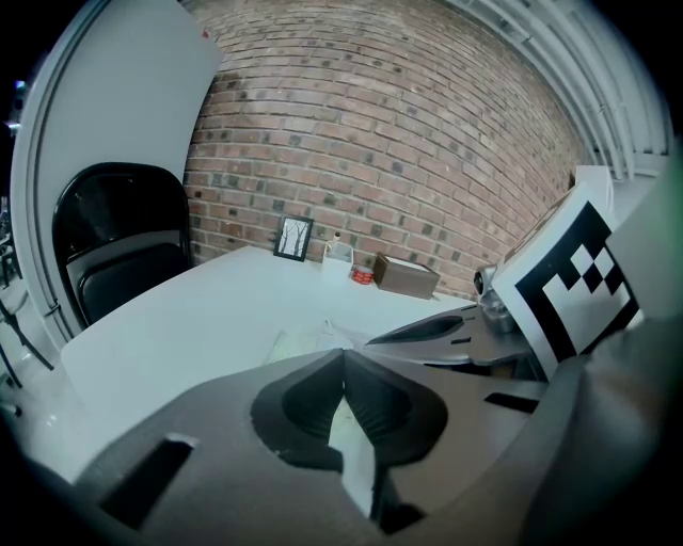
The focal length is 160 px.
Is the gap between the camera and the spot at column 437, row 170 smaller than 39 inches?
Yes

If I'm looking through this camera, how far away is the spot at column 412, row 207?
21.2 inches

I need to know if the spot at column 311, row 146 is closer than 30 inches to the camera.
Yes

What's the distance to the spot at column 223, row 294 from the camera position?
10.8 inches

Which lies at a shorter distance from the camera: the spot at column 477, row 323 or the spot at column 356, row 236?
The spot at column 477, row 323

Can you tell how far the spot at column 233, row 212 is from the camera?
20.7 inches

